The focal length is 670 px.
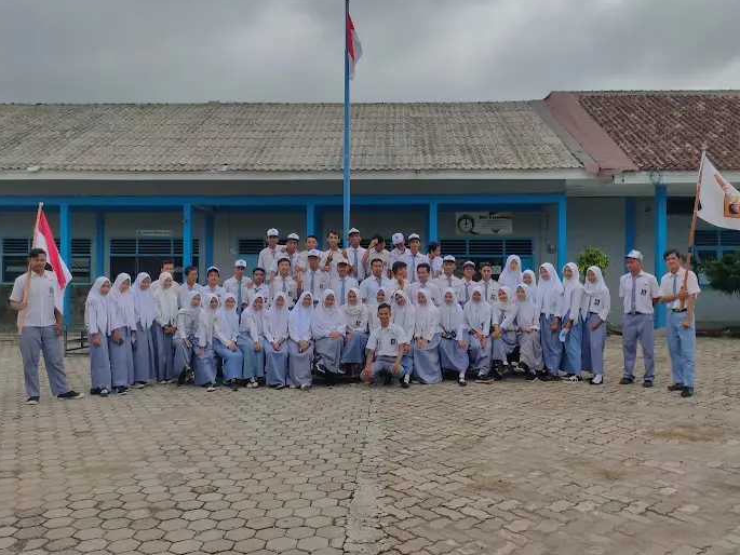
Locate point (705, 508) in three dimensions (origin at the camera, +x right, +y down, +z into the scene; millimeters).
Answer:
(2028, 1392, 4089)

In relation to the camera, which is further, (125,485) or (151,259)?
(151,259)

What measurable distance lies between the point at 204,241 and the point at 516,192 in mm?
6852

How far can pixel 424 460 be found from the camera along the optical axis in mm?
4978

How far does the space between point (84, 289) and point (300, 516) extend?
12.7 m

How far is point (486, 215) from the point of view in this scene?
48.3ft

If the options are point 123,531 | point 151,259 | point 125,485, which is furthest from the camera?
point 151,259

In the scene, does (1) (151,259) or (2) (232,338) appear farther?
(1) (151,259)

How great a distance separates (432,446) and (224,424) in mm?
2005

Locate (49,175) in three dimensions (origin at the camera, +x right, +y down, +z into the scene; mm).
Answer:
(-6221, -1980, 12850)

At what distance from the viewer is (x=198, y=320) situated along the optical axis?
27.4 feet

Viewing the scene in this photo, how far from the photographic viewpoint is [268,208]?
14699 millimetres

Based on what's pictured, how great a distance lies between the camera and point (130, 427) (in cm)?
611

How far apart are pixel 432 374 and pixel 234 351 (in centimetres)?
249

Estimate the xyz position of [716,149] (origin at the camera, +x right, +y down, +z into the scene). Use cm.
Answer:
(703, -260, 1364)

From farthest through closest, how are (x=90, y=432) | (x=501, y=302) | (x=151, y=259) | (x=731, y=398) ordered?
(x=151, y=259) > (x=501, y=302) > (x=731, y=398) > (x=90, y=432)

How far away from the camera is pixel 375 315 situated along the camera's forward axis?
8.34m

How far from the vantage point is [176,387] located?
8.33 meters

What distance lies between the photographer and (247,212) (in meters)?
14.9

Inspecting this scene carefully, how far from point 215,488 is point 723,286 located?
12.2 metres

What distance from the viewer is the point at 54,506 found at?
13.3ft

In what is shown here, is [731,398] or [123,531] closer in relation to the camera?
[123,531]

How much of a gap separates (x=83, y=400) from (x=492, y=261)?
31.7ft
